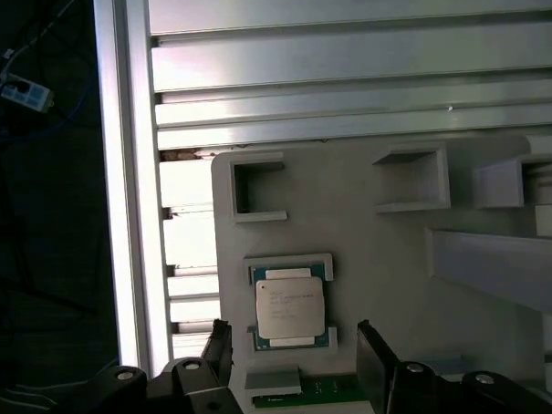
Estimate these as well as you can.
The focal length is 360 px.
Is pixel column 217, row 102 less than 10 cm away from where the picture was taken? no
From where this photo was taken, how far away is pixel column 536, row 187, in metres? Maybe 0.222 m.
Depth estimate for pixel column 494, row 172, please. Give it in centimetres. It's roughly 22.4 cm from the lens.
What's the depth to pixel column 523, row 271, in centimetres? Close to 15.1 cm.
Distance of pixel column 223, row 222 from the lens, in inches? Looks like 9.6 in.
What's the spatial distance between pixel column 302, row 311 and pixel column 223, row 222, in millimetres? ~77 mm
